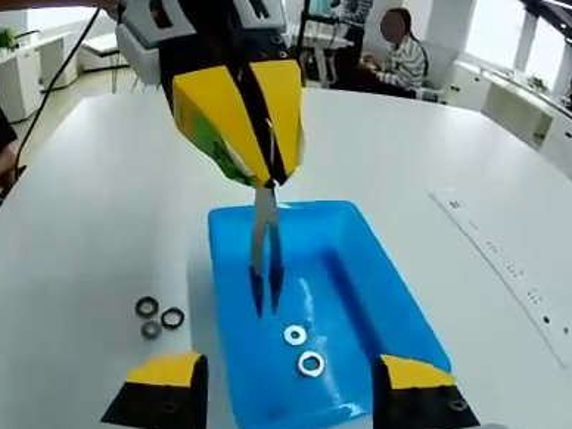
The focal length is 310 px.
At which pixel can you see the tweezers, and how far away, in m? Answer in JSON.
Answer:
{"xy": [266, 214], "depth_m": 0.121}

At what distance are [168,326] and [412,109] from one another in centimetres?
74.4

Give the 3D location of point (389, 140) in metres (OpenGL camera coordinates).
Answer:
(0.185, 0.132, -0.525)

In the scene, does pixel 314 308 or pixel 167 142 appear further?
pixel 167 142

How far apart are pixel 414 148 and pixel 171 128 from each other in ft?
1.366

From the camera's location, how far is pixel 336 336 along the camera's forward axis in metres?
0.215

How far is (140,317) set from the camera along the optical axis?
208mm

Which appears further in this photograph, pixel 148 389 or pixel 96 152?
pixel 96 152

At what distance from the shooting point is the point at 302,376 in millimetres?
187

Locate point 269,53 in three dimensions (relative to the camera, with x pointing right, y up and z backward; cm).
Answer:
(-0.7, 6.6, -11.6)

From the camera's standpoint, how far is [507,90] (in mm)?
2279

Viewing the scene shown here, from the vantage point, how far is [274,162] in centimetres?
10.9

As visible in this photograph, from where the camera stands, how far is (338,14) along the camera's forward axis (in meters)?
1.703

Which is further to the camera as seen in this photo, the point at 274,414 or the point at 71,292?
the point at 71,292

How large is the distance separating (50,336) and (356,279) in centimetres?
25.2

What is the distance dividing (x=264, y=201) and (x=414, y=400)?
8.6cm

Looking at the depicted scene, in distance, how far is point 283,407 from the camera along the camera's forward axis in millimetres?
168

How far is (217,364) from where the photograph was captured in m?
0.189
